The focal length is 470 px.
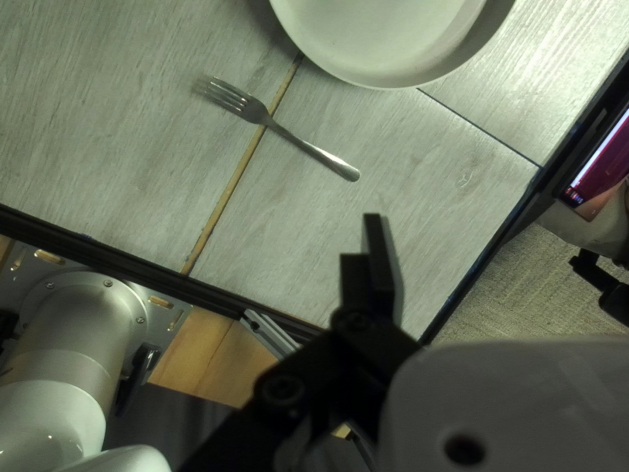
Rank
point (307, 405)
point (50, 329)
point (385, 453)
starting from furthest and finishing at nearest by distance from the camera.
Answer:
point (50, 329) → point (307, 405) → point (385, 453)

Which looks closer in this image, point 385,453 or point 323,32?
point 385,453

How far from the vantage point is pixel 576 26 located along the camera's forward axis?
48.2 centimetres

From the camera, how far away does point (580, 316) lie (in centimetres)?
165.3

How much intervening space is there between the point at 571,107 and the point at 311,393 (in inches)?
21.26

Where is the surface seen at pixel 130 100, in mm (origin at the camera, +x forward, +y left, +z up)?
(444, 171, 126)

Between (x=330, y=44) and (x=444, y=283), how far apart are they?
12.44 inches

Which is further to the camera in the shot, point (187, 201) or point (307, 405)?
point (187, 201)

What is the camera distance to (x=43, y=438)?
1.121 ft

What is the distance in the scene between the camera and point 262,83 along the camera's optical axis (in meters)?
0.46

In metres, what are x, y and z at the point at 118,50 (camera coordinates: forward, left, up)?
(0.425, 0.175, 0.166)

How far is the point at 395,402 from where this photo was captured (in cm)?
7.4

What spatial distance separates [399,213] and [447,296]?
13.9cm

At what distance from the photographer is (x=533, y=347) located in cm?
7.8

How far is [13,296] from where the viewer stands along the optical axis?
49.7cm

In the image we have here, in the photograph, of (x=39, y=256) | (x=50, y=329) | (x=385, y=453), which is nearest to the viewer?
(x=385, y=453)

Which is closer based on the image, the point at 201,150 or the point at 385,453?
the point at 385,453

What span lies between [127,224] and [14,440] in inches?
8.76

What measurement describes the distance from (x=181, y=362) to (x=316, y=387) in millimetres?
511

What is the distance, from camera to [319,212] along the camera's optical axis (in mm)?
521

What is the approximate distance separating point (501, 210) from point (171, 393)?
0.46m

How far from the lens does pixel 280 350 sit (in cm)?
51.5

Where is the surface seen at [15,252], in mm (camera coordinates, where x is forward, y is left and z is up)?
(480, 298, -17)
